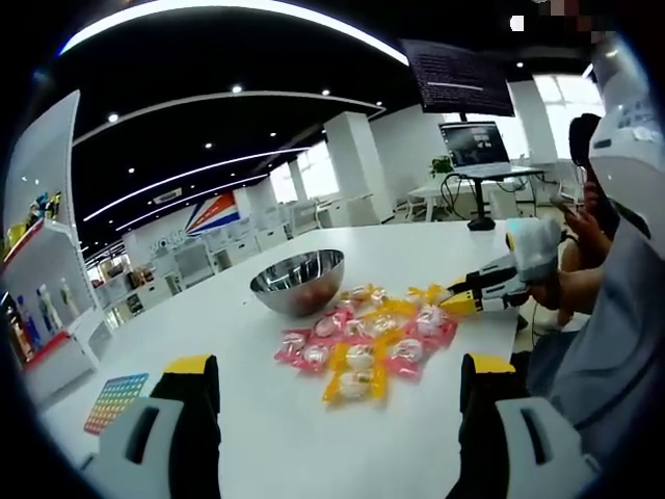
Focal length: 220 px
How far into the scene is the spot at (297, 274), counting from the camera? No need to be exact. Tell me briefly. The spot at (297, 274) lies at roughly 49 centimeters from the camera.
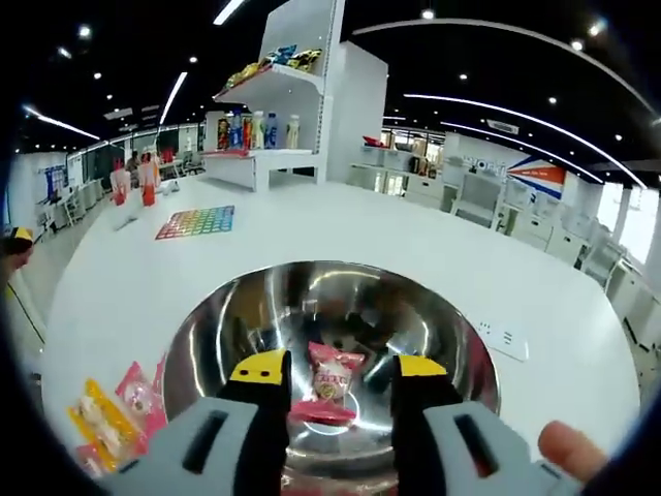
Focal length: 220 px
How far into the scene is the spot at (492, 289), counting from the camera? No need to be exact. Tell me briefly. The spot at (492, 289) lies at roughly 33 centimeters from the camera.
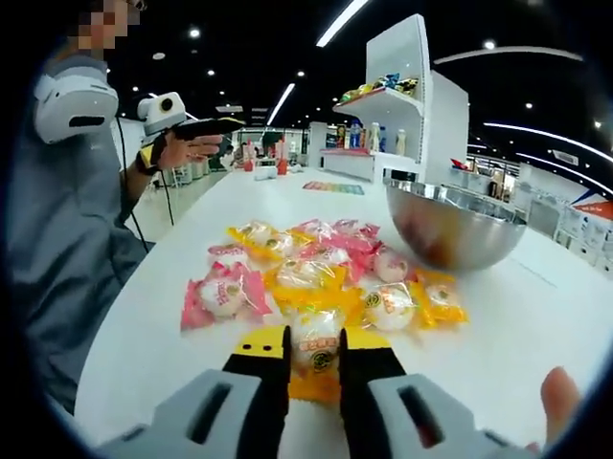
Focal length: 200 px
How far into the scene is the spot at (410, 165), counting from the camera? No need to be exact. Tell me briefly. The spot at (410, 165) lies at roughly 102 centimeters from the camera.
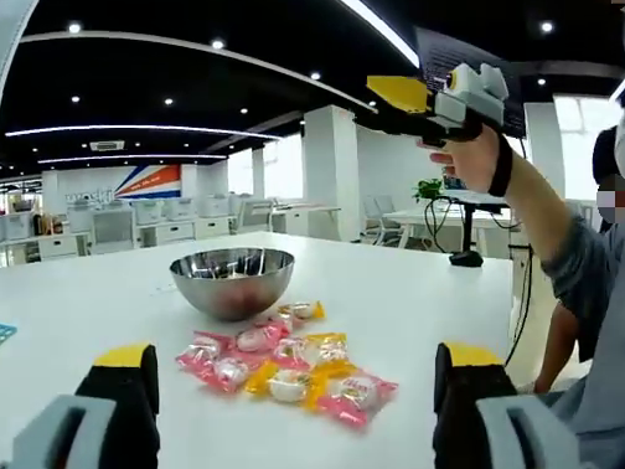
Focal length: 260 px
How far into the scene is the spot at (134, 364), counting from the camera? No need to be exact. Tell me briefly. The spot at (134, 364) lies at roughly 7 centimeters from the camera.
